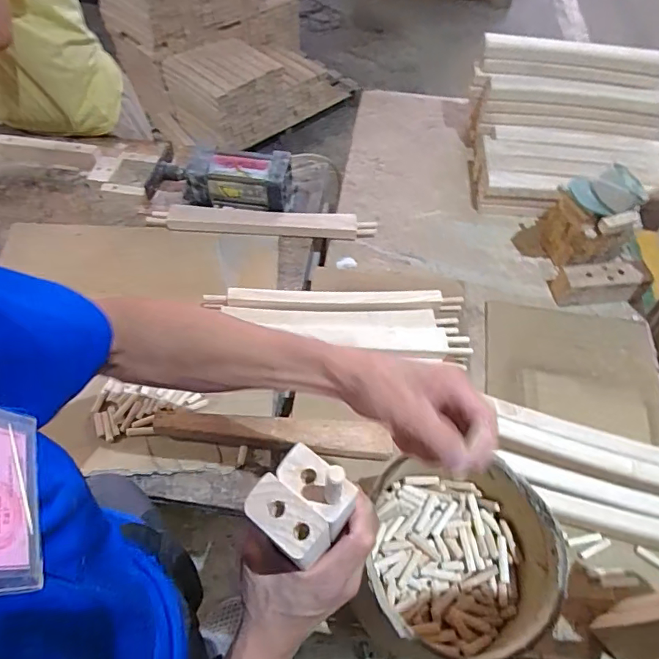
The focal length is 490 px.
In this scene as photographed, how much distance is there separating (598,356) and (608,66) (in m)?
0.604

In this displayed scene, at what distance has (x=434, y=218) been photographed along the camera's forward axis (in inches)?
39.85

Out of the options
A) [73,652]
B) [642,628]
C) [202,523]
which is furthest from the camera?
[202,523]

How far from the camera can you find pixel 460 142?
1.144 meters

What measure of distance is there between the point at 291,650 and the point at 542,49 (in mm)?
1108

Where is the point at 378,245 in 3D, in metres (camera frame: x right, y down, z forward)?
(0.097, -0.166, 0.967)

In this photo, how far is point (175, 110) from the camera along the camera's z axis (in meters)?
2.056

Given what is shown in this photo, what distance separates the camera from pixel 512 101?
1020 millimetres

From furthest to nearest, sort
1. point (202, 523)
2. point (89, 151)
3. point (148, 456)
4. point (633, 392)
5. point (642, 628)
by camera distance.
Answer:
point (202, 523), point (89, 151), point (633, 392), point (148, 456), point (642, 628)

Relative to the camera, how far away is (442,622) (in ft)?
1.758

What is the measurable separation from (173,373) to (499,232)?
0.778 meters

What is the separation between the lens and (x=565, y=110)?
1014mm

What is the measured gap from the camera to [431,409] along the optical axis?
1.218ft

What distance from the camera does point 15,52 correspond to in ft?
2.946

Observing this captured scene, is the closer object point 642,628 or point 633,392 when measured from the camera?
point 642,628

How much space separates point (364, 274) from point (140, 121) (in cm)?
68.3

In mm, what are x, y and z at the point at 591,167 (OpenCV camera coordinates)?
(534, -330, 996)

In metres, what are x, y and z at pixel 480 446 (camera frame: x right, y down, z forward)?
(0.116, 0.090, 0.376)

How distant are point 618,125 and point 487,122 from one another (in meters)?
0.259

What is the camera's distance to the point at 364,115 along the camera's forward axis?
3.843 feet

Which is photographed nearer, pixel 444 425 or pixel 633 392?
pixel 444 425

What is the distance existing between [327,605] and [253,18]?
233.8cm

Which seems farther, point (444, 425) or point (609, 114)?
point (609, 114)
